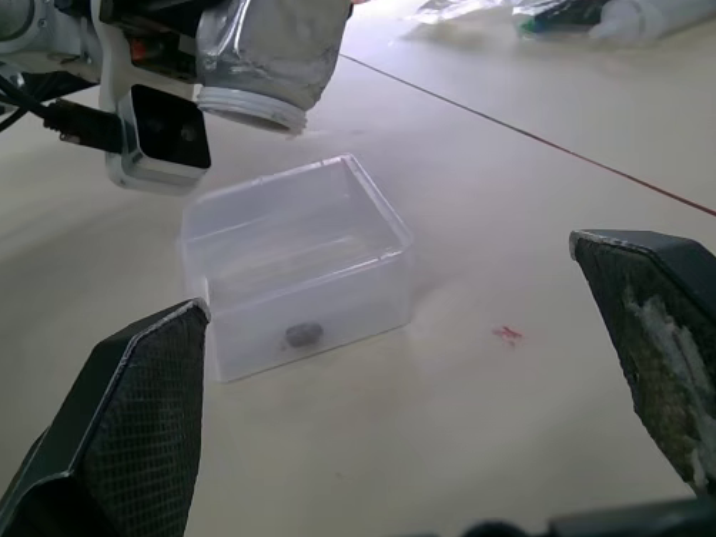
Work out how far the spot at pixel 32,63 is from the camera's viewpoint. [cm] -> 30
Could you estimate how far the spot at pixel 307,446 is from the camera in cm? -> 21
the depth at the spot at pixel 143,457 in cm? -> 7
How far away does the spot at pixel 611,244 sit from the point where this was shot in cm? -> 9
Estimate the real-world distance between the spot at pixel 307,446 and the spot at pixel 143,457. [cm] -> 14
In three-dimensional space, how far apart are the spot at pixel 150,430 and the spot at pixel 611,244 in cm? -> 7
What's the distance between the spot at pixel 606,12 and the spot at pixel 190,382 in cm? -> 53
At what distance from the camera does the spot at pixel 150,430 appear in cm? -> 7
